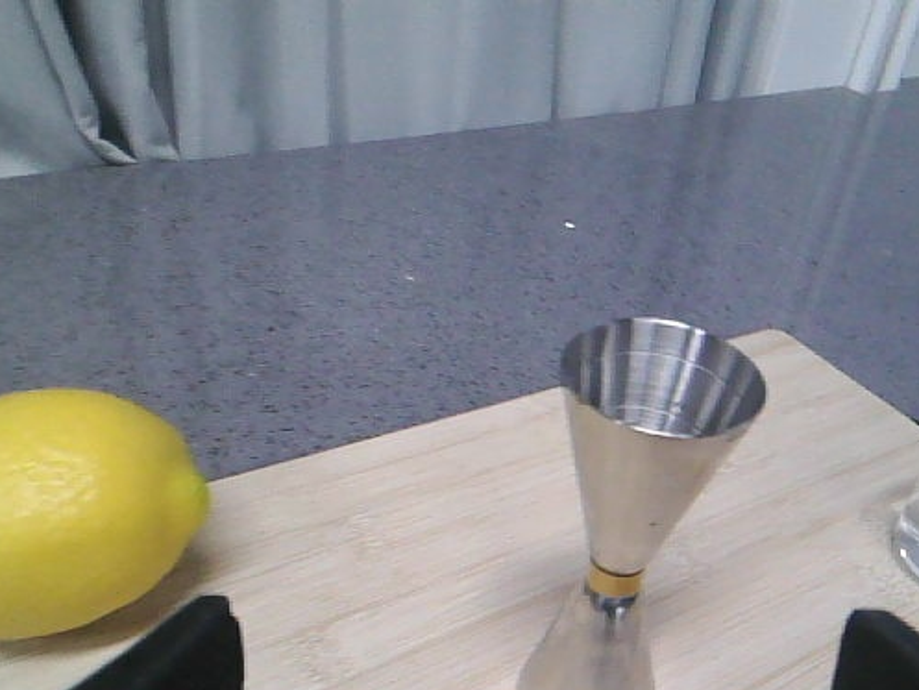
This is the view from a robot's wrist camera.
If the lemon were moved to the opposite side of the gripper, would it then be to the left of the gripper from the camera's view? -> No
If the image were flipped so that up becomes down, which side of the jigger would the lemon be on, left or right? -> Left
Is a right pan the correct fix for the jigger being off-centre? -> Yes
